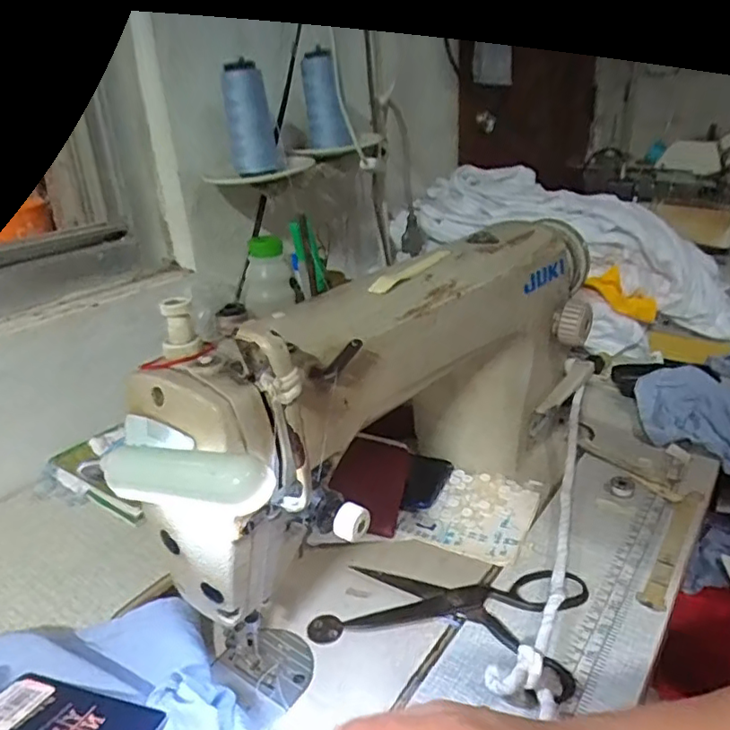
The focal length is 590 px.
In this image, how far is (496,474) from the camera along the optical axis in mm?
560

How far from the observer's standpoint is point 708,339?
2.709 feet

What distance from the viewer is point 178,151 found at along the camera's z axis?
2.138ft

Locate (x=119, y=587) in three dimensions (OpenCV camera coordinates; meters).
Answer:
(-0.188, 0.171, 0.456)

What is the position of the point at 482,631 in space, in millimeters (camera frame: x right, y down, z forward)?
(80, 180, 401)

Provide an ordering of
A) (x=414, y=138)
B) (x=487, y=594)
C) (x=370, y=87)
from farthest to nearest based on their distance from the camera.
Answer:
(x=414, y=138) → (x=370, y=87) → (x=487, y=594)

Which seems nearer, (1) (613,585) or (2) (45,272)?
(1) (613,585)

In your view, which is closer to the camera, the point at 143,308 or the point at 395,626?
the point at 395,626

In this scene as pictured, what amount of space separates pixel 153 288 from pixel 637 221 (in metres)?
0.62

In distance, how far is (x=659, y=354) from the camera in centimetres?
84.8

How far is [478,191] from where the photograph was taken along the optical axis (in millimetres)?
869

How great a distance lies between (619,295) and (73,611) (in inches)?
28.97

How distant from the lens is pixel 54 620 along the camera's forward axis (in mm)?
430

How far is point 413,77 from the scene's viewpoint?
3.430 ft

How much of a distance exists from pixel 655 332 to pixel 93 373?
28.43 inches

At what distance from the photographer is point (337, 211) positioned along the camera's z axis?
888mm

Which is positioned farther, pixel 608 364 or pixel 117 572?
pixel 608 364

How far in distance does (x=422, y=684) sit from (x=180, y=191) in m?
0.55

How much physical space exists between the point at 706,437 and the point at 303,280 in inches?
17.12

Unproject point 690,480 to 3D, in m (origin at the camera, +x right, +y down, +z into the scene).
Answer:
(0.300, 0.106, 0.549)

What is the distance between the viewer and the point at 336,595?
0.44 m

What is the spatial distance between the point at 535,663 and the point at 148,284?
53.6 centimetres

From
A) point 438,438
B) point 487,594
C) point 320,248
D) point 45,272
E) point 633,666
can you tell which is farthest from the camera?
point 45,272
